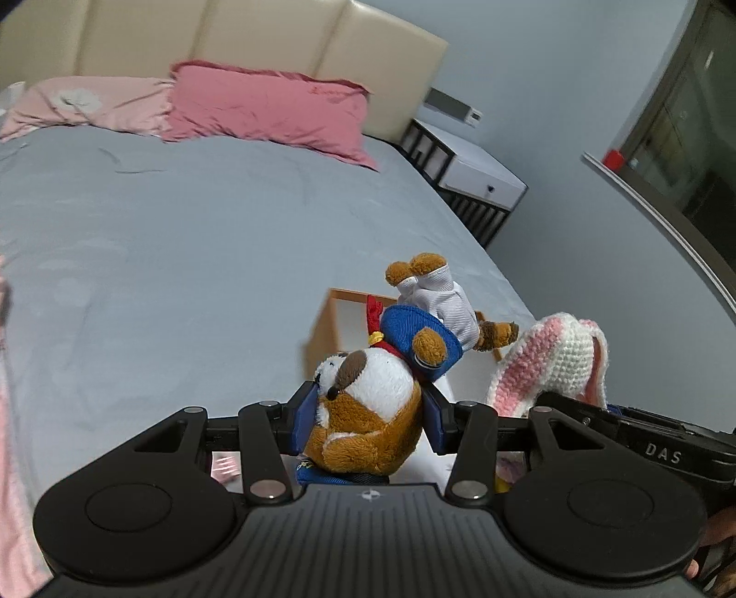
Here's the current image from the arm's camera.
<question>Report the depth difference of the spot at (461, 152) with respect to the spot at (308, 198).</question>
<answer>0.489 m.</answer>
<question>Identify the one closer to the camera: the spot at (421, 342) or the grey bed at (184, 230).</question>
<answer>The spot at (421, 342).</answer>
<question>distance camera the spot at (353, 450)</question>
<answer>0.122 m.</answer>
